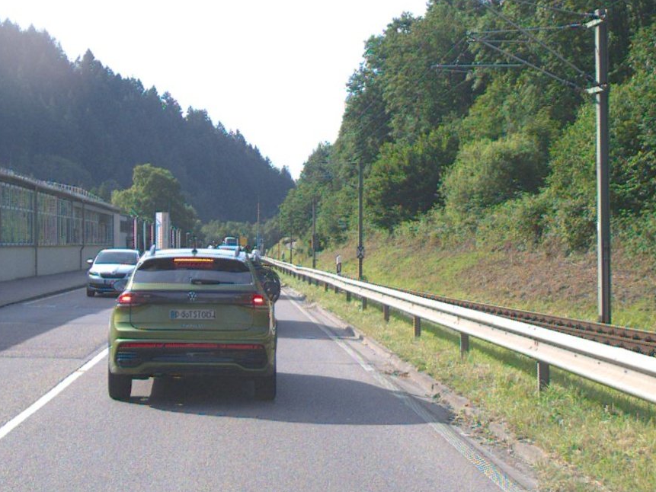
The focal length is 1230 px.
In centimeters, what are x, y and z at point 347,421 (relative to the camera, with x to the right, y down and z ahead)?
(18, 154, 1135)

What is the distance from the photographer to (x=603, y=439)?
938 cm

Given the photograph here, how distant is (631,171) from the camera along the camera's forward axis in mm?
47082

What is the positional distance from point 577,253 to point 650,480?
4500cm

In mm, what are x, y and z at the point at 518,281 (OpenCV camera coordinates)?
(7736, 1389, 50959)

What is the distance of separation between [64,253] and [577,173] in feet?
97.5

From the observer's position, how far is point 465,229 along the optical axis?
76.7 meters

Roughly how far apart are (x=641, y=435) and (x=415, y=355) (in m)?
8.06

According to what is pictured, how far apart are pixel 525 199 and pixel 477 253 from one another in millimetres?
3995

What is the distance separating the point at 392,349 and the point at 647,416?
28.4 ft

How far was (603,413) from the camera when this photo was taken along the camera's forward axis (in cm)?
1055

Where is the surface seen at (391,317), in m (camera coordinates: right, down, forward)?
(1.21, 1.34, 24.04)

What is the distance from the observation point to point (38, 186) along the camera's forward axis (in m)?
56.8

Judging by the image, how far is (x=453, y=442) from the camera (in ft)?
33.4

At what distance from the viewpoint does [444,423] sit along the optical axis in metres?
11.3

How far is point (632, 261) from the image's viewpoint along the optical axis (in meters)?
45.6

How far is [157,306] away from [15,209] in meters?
41.1

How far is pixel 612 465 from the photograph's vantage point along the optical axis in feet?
27.6
